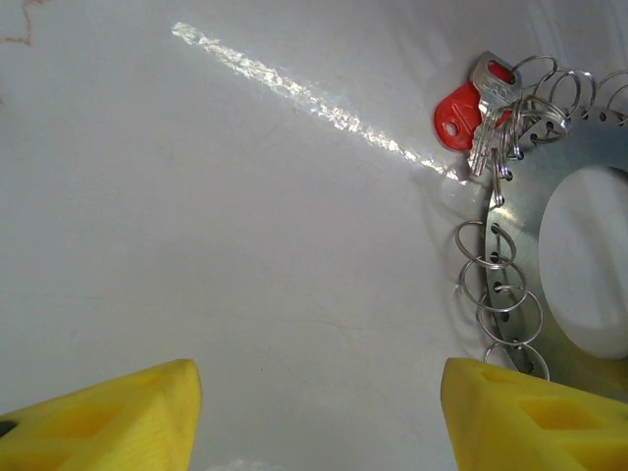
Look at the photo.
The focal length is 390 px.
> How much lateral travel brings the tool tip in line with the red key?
52mm to the right.
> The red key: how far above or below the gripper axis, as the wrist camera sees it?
49mm up.
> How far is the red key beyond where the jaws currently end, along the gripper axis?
Approx. 84mm.
